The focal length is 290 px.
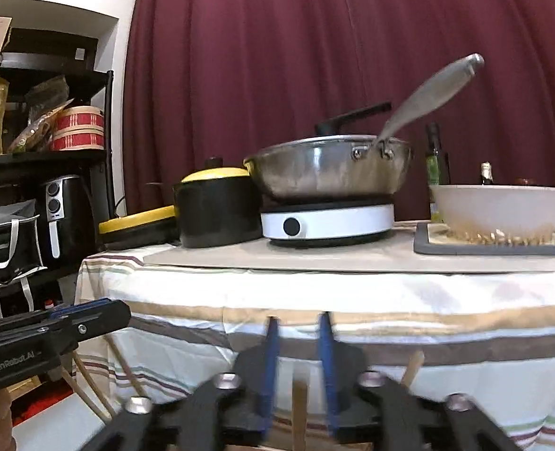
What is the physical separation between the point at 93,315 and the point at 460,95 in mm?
891

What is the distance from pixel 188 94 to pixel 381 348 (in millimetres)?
1123

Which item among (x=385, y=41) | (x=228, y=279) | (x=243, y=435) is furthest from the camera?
(x=385, y=41)

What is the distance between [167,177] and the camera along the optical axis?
1.094 meters

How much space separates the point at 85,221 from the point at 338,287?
0.958 m

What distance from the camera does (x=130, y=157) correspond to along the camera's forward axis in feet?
3.588

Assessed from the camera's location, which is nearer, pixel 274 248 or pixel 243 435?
pixel 243 435

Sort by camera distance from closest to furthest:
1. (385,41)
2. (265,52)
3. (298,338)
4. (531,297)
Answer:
(531,297) < (298,338) < (385,41) < (265,52)

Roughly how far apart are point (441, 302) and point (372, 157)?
8.96 inches

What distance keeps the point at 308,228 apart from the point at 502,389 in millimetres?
354

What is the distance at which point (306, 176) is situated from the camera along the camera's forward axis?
16.86 inches

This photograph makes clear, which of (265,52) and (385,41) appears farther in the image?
(265,52)

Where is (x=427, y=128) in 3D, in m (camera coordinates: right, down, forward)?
(0.356, -0.245, 0.607)

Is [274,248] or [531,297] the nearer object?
[531,297]

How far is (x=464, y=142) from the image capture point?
64.8cm

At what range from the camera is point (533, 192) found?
0.241 m

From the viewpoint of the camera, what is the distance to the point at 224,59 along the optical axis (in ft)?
3.111

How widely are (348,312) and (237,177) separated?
404 mm

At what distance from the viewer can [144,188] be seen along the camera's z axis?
1.105 metres

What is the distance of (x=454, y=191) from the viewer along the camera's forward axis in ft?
1.078

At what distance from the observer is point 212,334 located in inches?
15.51

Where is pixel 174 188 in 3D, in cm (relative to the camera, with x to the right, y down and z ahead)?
(-24.2, -9.0, 64.7)

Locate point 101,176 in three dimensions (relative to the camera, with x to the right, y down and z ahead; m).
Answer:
(-0.706, -0.209, 0.997)
